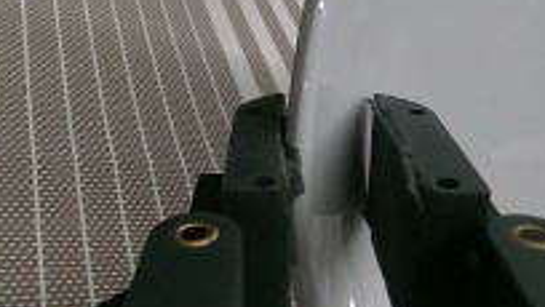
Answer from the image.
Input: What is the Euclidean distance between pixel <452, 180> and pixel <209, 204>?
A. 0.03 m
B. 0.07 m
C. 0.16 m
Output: A
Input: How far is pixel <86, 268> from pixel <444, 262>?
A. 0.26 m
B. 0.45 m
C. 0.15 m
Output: C
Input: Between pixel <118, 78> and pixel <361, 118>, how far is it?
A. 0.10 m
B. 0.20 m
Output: B
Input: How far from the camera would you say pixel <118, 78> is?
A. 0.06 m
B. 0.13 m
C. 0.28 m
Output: C
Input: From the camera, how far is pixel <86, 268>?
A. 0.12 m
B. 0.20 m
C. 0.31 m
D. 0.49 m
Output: B
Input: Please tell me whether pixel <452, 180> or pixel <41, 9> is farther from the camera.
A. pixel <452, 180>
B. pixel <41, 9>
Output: B
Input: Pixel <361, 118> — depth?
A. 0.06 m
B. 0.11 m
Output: B
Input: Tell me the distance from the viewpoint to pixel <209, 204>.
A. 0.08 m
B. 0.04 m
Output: A
